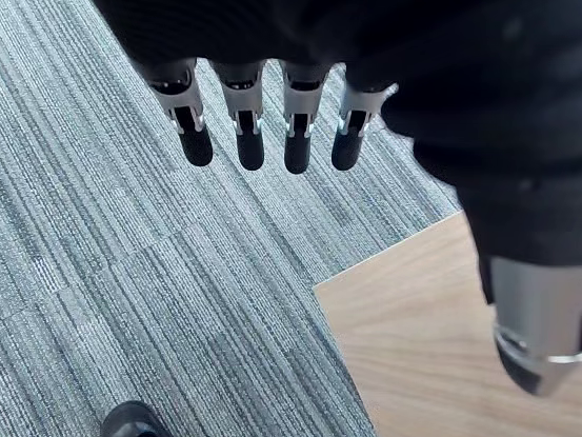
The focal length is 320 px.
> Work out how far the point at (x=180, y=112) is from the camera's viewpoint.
About 5.1 in.
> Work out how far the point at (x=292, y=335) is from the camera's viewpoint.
About 17.9 in.
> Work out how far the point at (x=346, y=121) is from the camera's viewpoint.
About 5.6 in.
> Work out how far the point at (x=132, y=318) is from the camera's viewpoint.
About 15.9 in.
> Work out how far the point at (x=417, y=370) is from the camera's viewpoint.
About 10.8 in.
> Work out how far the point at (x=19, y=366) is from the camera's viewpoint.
About 14.0 in.
